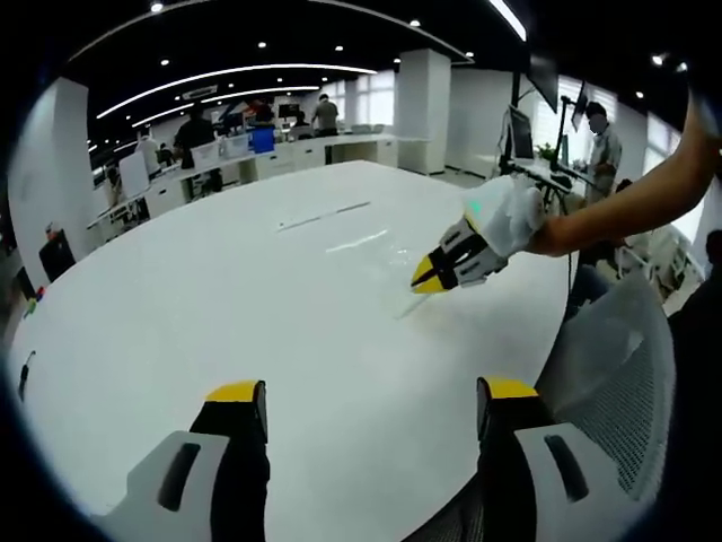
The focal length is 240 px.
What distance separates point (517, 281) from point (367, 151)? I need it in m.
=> 3.368
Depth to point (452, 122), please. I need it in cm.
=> 438.1
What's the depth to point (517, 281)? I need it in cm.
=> 39.5
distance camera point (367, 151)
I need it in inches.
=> 127.1
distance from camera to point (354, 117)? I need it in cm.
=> 556.5
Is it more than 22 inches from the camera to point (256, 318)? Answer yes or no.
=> no
